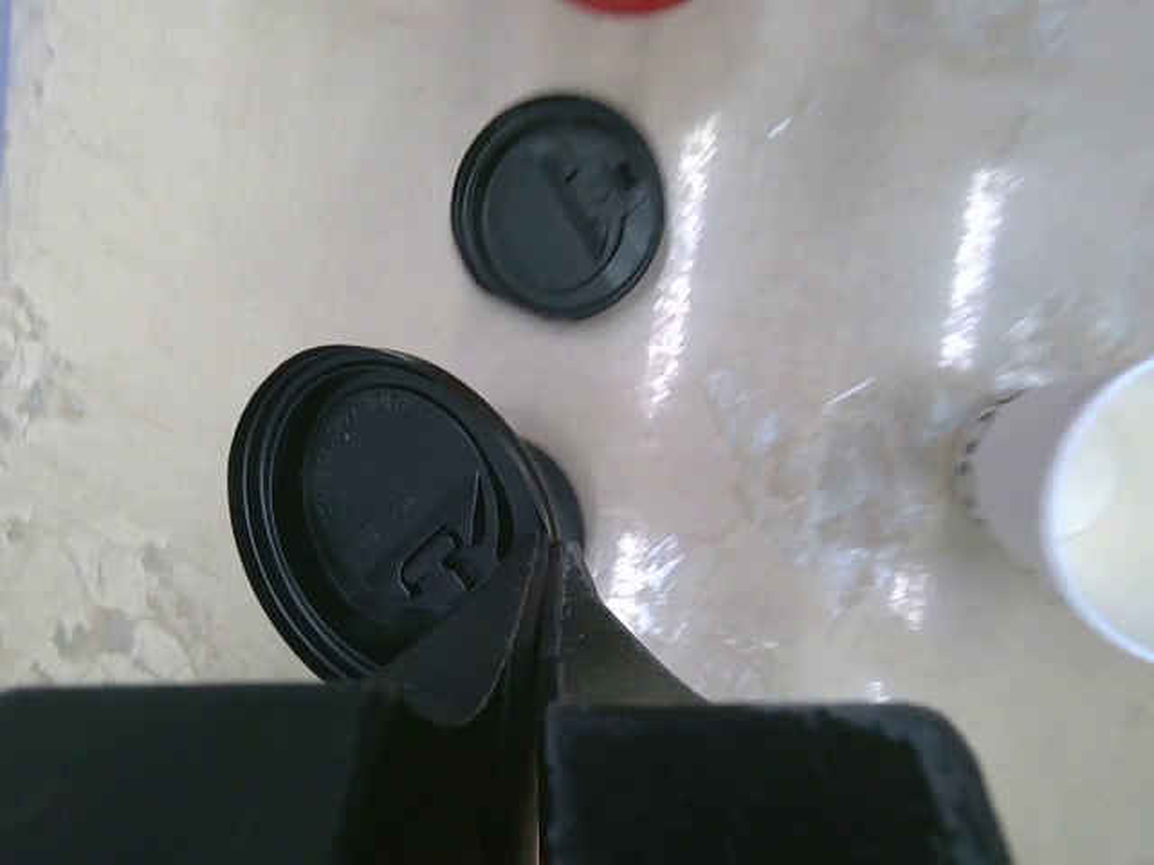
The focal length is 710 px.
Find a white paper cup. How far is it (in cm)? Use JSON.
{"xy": [1055, 460], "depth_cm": 18.5}
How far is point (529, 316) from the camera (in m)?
0.31
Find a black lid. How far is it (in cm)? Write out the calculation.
Location: (559, 199)
Edges: (512, 301), (609, 108)
Apparent size = √((609 − 512)² + (301 − 108)²) = 216 px
Actual size ≈ 8.8 cm
Distance = focal length × actual size / apparent size = 710 × 8.8 / 216 = 28.9 cm
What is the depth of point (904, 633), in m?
0.30
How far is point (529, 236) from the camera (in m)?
0.31
